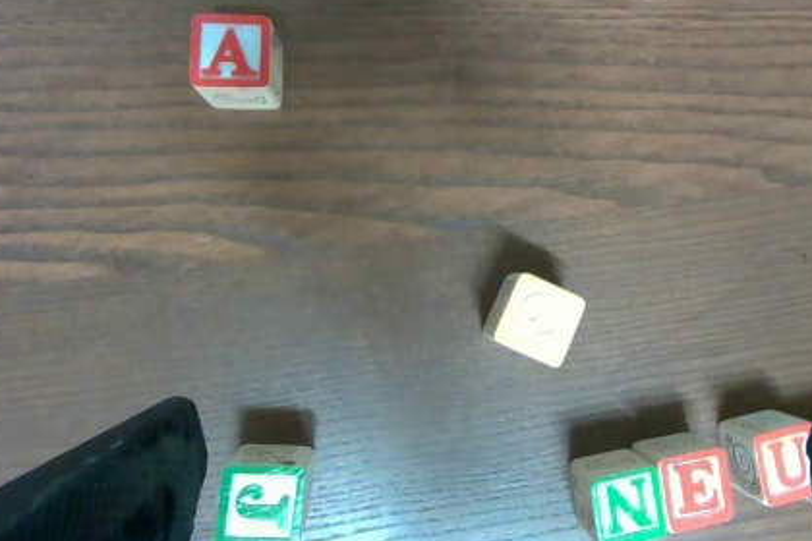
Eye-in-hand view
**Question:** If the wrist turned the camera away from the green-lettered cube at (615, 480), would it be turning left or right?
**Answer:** left

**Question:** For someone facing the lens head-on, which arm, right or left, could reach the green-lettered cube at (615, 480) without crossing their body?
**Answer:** left

